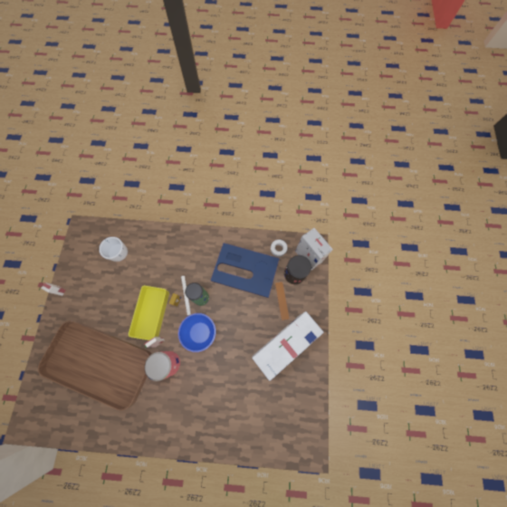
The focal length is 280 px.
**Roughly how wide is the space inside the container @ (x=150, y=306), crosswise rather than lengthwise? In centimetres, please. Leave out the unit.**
7.6

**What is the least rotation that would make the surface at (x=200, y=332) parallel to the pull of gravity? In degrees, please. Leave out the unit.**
90

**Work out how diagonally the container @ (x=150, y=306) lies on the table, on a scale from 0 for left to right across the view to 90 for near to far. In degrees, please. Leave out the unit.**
81

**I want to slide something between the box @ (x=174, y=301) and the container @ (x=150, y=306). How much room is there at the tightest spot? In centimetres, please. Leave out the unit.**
2.3

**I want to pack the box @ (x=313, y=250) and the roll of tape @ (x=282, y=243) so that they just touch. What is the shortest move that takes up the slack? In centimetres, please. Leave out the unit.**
3.1

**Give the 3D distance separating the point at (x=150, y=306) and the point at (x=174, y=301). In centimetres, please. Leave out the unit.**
10.5

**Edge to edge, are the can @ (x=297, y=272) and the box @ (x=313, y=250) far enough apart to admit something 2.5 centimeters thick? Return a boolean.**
False

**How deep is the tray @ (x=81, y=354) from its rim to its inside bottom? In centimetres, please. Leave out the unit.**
3.0

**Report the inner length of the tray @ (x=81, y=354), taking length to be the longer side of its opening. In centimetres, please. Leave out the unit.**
30.6

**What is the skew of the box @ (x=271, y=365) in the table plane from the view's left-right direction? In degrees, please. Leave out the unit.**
39

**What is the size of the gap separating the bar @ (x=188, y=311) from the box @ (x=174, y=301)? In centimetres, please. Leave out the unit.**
1.2

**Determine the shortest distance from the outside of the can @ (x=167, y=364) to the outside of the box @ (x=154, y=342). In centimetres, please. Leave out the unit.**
2.9

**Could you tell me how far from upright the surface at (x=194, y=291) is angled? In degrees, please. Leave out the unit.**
90

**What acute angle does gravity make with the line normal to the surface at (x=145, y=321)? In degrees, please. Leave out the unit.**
0

